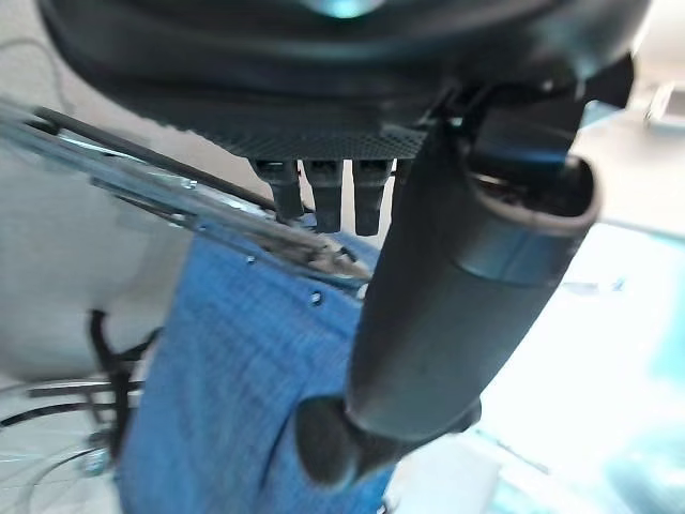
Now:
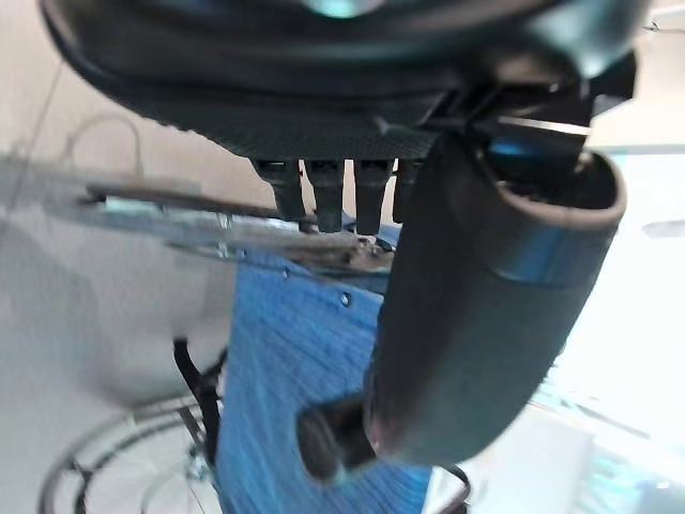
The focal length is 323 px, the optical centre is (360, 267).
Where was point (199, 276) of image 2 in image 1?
[137, 245]
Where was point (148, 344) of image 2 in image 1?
[59, 311]
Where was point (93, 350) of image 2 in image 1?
out of view
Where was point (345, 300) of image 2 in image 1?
[315, 298]
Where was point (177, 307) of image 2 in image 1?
[103, 275]
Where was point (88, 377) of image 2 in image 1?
out of view
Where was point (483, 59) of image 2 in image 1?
on the gripper
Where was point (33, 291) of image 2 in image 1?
out of view
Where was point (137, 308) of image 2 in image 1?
[54, 268]
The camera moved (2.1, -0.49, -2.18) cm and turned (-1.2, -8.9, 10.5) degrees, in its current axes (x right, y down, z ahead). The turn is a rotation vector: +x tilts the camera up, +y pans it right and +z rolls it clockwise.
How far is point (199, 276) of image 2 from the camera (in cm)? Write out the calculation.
Match in image 1: (137, 245)
Lens distortion: small
Corrected for the turn = (137, 245) rotated by (1.2, 8.9, -10.5) degrees = (203, 274)
Disparity in x = 203 − 199 = 4 px, too small to triangulate
Estimated depth ≈ 72.3 cm
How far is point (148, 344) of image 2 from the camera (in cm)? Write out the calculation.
Match in image 1: (59, 311)
Lens distortion: small
Corrected for the turn = (59, 311) rotated by (1.2, 8.9, -10.5) degrees = (153, 343)
Disparity in x = 153 − 148 = 5 px, too small to triangulate
Estimated depth ≈ 66.7 cm
